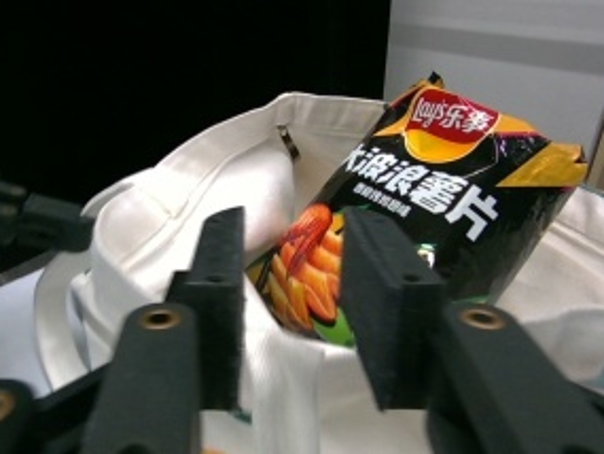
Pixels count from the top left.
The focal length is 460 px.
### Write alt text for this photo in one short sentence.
A black Lay's chip bag sticks out of a white fabric bag in front of a dark gripper.

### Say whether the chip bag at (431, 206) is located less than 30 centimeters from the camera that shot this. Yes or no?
Yes

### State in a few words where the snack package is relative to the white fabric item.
Inside the white fabric bag

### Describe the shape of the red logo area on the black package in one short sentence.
It is a rounded, roughly oval shape.

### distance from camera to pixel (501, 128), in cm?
24.4

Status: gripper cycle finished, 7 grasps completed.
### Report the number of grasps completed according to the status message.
7 grasps

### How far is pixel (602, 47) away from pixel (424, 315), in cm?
144.5

